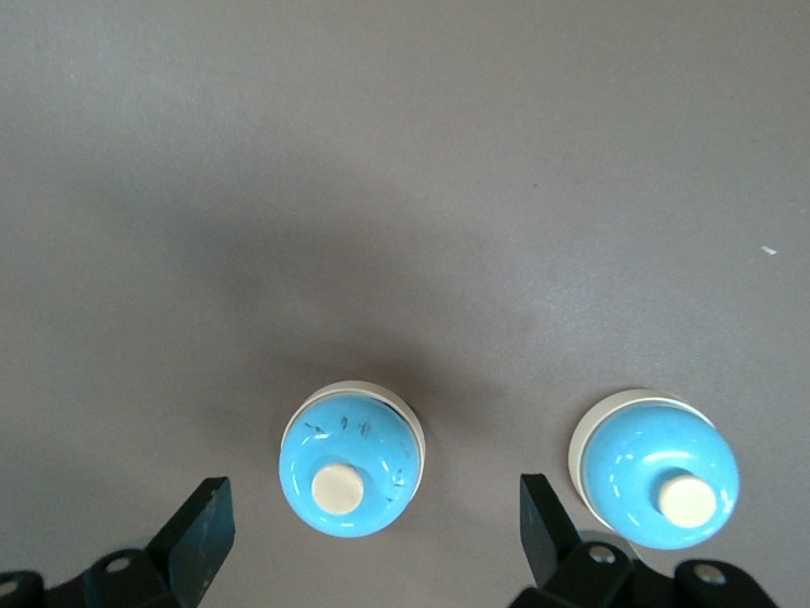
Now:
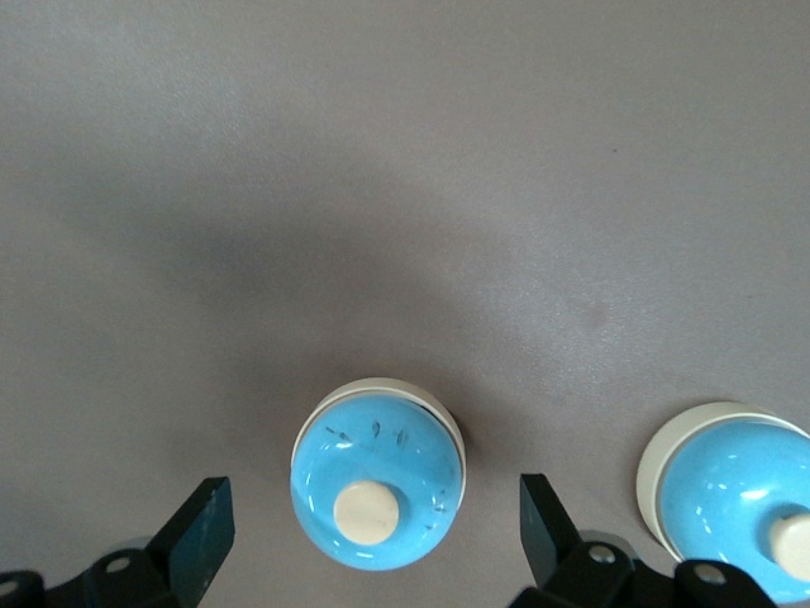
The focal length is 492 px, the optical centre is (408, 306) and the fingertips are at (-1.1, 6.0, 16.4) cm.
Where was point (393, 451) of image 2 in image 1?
[358, 440]
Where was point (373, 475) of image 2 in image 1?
[343, 459]
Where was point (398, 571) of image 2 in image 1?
[368, 537]
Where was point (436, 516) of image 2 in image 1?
[396, 490]
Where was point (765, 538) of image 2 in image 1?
[656, 497]
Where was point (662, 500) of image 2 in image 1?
[584, 470]
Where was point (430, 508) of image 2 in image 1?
[391, 484]
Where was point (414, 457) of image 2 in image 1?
[375, 444]
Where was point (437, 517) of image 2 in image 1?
[397, 491]
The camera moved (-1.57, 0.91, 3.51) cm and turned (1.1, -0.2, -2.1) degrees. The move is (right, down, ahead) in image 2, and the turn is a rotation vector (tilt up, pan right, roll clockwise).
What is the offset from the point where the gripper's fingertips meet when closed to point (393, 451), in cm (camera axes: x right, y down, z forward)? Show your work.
Match in image 1: (358, 440)
Lens distortion: small
With the camera's turn undone = (358, 440) rotated by (-1.1, 0.2, 2.1) degrees = (354, 448)
Shift in x = 354 - 393 = -39 px
Pixels from centre = 354 - 408 = -54 px
Depth = (focal length * move right - pixels from centre * move ahead) / shift = (492 * (-1.57) - (-54) * 3.51) / (-39) = (-772.44 - (-189.54)) / (-39) = -582.9 / (-39) = 14.9 cm
Right of the camera = (x - centre x) * depth / focal length = (393 - 408) * 14.9 / 492 = -0.5 cm
Down from the camera = (y - centre y) * depth / focal length = (451 - 306) * 14.9 / 492 = 4.4 cm
From the fingertips = (right, down, depth) - fingertips = (-0.5, 4.4, 14.9) - (-1.1, 6.0, 16.4) = (0.6, -1.6, -1.5) cm
Is that point where the fingertips would close? maybe
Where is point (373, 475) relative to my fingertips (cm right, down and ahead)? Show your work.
Match in image 1: (343, 459)
Lens distortion: small
With the camera's turn undone = (343, 459) rotated by (-1.1, 0.2, 2.1) degrees = (339, 467)
Shift in x = 339 - 373 = -34 px
Pixels from centre = 339 - 408 = -69 px
Depth = (focal length * move right - pixels from centre * move ahead) / shift = (492 * (-1.57) - (-69) * 3.51) / (-34) = (-772.44 - (-242.19)) / (-34) = -530.25 / (-34) = 15.6 cm
Right of the camera = (x - centre x) * depth / focal length = (373 - 408) * 15.6 / 492 = -1.1 cm
Down from the camera = (y - centre y) * depth / focal length = (475 - 306) * 15.6 / 492 = 5.4 cm
From the fingertips = (right, down, depth) - fingertips = (-1.1, 5.4, 15.6) - (-1.1, 6.0, 16.4) = (0.0, -0.6, -0.8) cm
Is that point where the fingertips would close? yes
